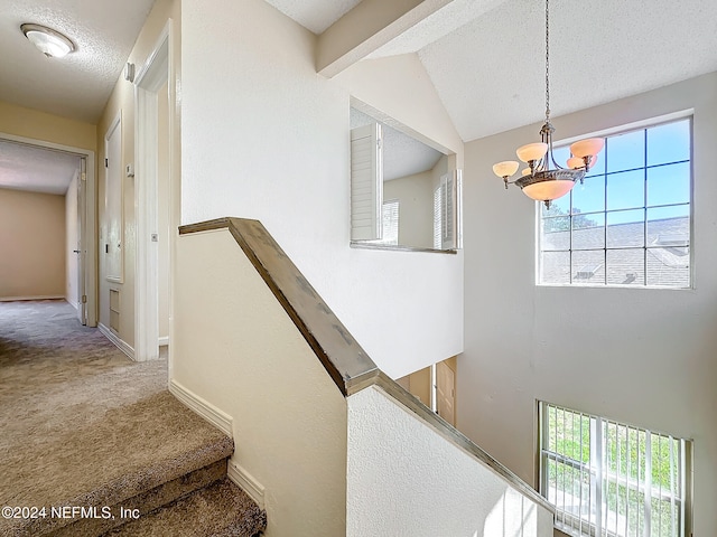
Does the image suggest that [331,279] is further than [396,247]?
No

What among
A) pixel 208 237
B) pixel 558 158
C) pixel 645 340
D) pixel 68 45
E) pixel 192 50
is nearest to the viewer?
pixel 208 237

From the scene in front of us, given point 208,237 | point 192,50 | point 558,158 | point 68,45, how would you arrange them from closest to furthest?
point 208,237, point 192,50, point 68,45, point 558,158

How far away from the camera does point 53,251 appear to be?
6.52 meters

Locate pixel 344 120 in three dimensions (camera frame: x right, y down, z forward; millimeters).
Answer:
(-110, -1164, 2422)

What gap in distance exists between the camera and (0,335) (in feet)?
9.98

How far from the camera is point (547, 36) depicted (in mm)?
2574

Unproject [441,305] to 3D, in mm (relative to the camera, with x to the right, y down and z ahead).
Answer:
(961, 432, 3555)

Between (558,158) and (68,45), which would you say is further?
(558,158)

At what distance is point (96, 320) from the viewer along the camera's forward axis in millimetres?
3373

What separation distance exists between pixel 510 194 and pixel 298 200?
8.50 feet

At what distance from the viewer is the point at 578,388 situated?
120 inches

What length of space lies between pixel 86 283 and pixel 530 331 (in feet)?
16.3

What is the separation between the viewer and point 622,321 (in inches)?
112

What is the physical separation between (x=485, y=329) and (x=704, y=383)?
1.78m

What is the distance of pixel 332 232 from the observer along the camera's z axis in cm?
235

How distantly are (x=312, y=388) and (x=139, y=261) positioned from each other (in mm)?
1949

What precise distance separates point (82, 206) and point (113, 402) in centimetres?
305

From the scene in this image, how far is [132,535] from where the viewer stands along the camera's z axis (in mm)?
939

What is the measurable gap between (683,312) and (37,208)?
10.1m

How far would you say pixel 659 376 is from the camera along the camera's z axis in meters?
2.67

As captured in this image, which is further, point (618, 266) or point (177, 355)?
point (618, 266)

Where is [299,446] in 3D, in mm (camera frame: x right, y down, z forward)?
(-169, 513, 887)
